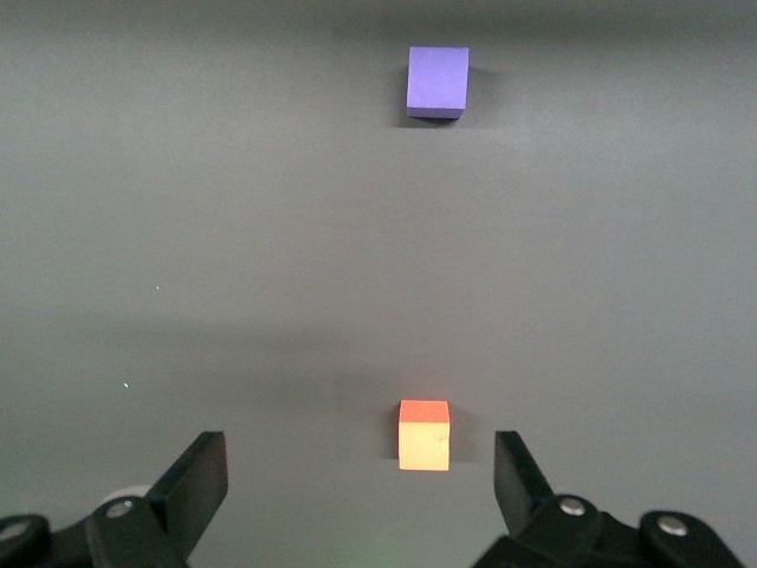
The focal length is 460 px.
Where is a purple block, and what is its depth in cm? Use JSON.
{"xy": [438, 70], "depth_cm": 46.9}
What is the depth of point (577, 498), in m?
0.105
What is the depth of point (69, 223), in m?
0.595
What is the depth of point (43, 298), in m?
0.618
